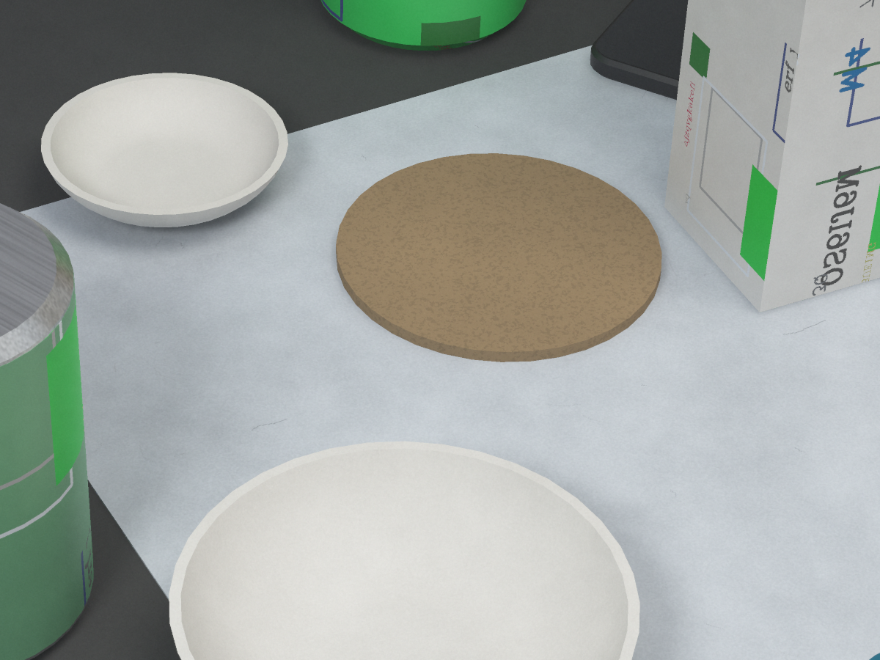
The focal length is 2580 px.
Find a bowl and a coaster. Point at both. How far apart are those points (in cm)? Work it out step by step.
Bowl: at (164, 148), depth ≈ 85.6 cm
Coaster: at (499, 257), depth ≈ 81.7 cm
Offset across the image ≈ 11.6 cm
Depth offset = 85.6 - 81.7 = 3.9 cm
Distance = √(offset across the image² + depth offset²) = √(11.6² + 3.9²) = 12.2 cm
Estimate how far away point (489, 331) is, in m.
0.788
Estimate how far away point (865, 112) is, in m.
0.772
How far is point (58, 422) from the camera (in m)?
0.641
